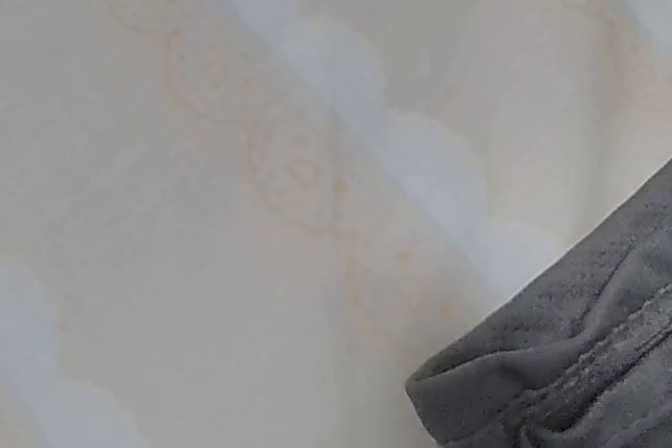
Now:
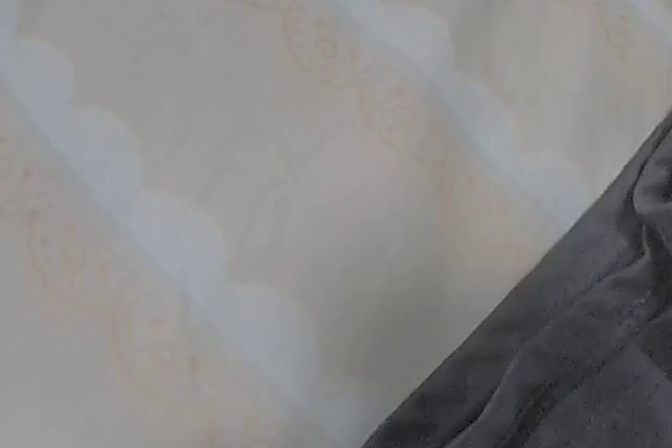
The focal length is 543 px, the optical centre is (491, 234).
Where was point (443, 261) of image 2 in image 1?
[616, 111]
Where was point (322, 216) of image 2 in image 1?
[489, 55]
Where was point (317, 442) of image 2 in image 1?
[474, 289]
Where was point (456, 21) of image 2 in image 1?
out of view
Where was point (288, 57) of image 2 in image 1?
out of view
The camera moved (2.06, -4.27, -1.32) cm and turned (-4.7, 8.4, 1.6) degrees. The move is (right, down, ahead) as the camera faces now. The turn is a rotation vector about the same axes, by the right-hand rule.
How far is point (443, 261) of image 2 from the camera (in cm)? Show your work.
Same point in image 1: (616, 111)
Lens distortion: small
Corrected for the turn = (616, 111) rotated by (4.7, -8.4, -1.6) degrees = (532, 64)
Disparity in y = 64 − 261 = -197 px
Pixels from centre = 64 − 234 = -170 px
Depth = (focal length × move down − pixels from centre × move ahead) / disparity = (543 × (-4.27) − (-170) × (-1.32)) / (-197) = (-2318.61 − 224.4) / (-197) = -2543.01 / (-197) = 12.9 cm
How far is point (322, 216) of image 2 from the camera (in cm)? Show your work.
Same point in image 1: (489, 55)
Lens distortion: small
Corrected for the turn = (489, 55) rotated by (4.7, -8.4, -1.6) degrees = (402, 3)
Disparity in y = 3 − 216 = -213 px
Pixels from centre = 3 − 234 = -231 px
Depth = (focal length × move down − pixels from centre × move ahead) / disparity = (543 × (-4.27) − (-231) × (-1.32)) / (-213) = (-2318.61 − 304.92) / (-213) = -2623.53 / (-213) = 12.3 cm
